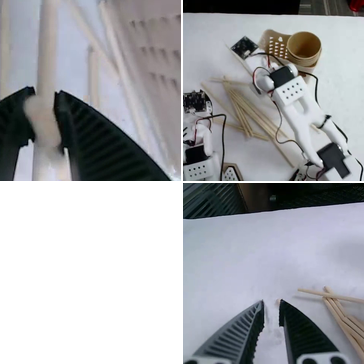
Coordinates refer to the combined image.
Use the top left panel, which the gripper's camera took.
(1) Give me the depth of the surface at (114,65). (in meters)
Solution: 0.242 meters.
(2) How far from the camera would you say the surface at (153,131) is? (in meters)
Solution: 0.252 meters.
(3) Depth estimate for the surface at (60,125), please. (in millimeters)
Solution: 126 millimeters.
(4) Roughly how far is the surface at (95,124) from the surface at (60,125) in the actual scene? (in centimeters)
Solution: 1.4 centimeters.
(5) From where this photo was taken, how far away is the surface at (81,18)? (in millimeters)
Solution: 235 millimeters.
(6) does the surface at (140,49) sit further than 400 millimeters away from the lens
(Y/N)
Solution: N.
